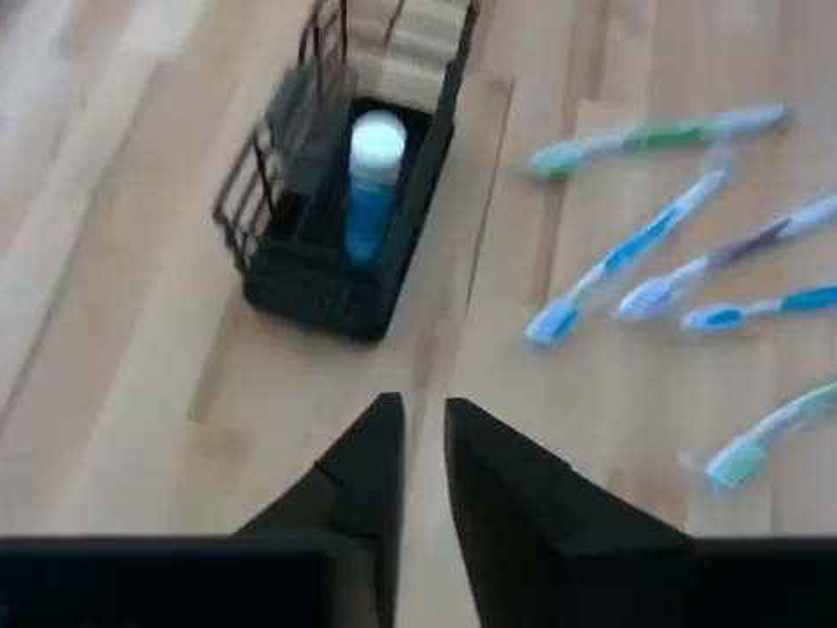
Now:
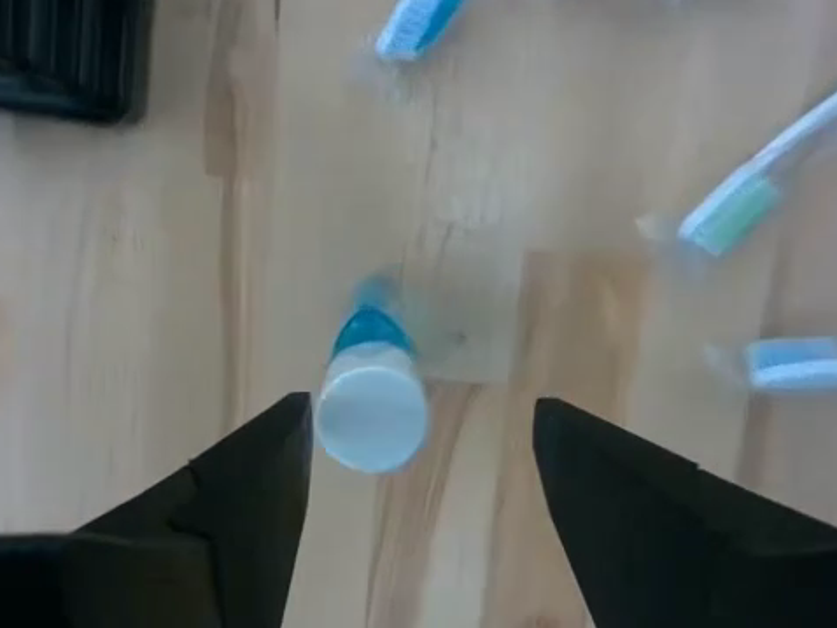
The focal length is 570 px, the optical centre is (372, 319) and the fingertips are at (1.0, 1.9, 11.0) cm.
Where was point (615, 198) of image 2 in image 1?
[662, 442]
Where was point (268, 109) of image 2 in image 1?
[455, 355]
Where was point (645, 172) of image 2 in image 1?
[681, 426]
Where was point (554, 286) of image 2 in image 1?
[626, 491]
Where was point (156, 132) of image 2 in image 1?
[385, 354]
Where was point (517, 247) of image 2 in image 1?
[602, 464]
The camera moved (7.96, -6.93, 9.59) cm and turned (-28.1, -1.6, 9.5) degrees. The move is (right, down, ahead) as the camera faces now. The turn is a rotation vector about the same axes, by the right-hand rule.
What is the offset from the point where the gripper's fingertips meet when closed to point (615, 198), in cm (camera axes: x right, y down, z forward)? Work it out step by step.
Match in image 1: (662, 442)
Lens distortion: small
With the camera's turn undone = (662, 442) rotated by (28.1, 1.6, -9.5) degrees = (687, 102)
Shift in y = 102 − 198 = -96 px
Pixels from centre = 102 − 319 = -217 px
Depth = (focal length × move down − pixels from centre × move ahead) / shift = (570 × (-6.93) − (-217) × 9.59) / (-96) = (-3950.1 − (-2081.03)) / (-96) = -1869.07 / (-96) = 19.5 cm
Right of the camera = (x − centre x) × depth / focal length = (615 − 372) × 19.5 / 570 = 8.3 cm
Down from the camera = (y − centre y) × depth / focal length = (198 − 319) × 19.5 / 570 = -4.1 cm
Offset = (right, down, depth) − fingertips = (8.3, -4.1, 19.5) − (1.0, 1.9, 11.0) = (7.3, -6.0, 8.5) cm
If I closed now, would that point be between the fingertips? no
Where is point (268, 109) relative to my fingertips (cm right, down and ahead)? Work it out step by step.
Match in image 1: (455, 355)
Lens distortion: small
With the camera's turn undone = (455, 355) rotated by (28.1, 1.6, -9.5) degrees = (461, 42)
Shift in x = 461 − 268 = 193 px
Pixels from centre = 461 − 372 = 89 px
Depth = (focal length × move right − pixels from centre × move ahead) / shift = (570 × 7.96 − 89 × 9.59) / 193 = (4537.2 − 853.51) / 193 = 3683.69 / 193 = 19.1 cm
Right of the camera = (x − centre x) × depth / focal length = (268 − 372) × 19.1 / 570 = -3.5 cm
Down from the camera = (y − centre y) × depth / focal length = (109 − 319) × 19.1 / 570 = -7.0 cm
Offset = (right, down, depth) − fingertips = (-3.5, -7.0, 19.1) − (1.0, 1.9, 11.0) = (-4.5, -8.9, 8.1) cm
If I closed now, would that point be between the fingertips? no
